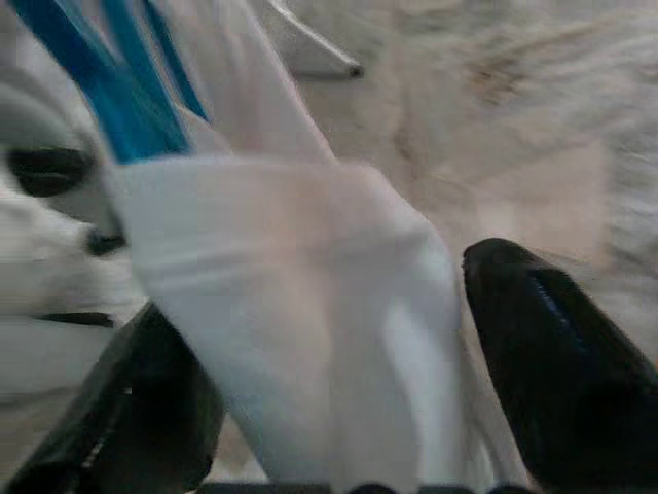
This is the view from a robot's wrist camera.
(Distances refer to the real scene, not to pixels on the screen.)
- How far does point (560, 68) sit from point (253, 426)?
- About 120.2 cm.
- Judging by depth only, is point (511, 153) nearer to the viewer than point (27, 124)?
- No.
- What distance separates point (507, 186) from point (554, 44)?
- About 42.9 cm.
- Could you check if point (253, 426) is closer to the camera than 3.2 cm?
- No.
- I'm wondering how far point (589, 43) is from point (511, 153).
- About 40.8 cm.
- How much distance separates the camera from point (589, 43)?
- About 104.5 cm.
